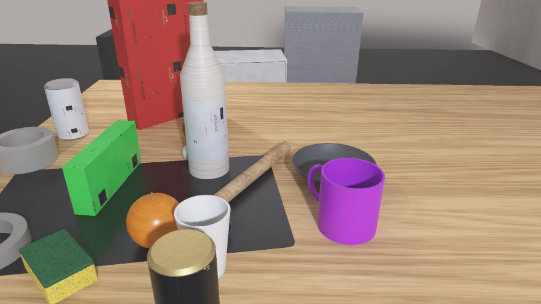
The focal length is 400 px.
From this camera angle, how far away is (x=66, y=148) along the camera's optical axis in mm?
842

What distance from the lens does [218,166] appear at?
0.73 m

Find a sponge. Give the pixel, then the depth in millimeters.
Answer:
[58,265], 490 millimeters

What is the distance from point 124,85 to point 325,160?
1.581ft

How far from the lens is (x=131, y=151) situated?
29.43 inches

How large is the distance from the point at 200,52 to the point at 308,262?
0.36 meters

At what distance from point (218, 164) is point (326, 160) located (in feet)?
0.70

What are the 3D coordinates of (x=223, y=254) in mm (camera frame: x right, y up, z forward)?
(-60, -130, 508)

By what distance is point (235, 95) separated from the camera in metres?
1.14

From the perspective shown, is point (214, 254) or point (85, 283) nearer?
point (214, 254)

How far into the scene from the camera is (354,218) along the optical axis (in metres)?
0.56

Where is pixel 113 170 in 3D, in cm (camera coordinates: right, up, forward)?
(-26.7, -3.1, 68.4)

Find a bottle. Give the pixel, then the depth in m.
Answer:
(204, 101), 0.666 m

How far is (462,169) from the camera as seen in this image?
77.6 centimetres

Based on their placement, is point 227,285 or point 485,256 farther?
point 485,256

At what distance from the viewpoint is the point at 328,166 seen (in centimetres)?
60.2

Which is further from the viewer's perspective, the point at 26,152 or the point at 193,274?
the point at 26,152

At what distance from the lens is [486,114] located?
1.03 meters

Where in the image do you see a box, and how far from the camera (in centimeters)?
(102, 167), 64.6 centimeters

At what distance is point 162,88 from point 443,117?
690mm
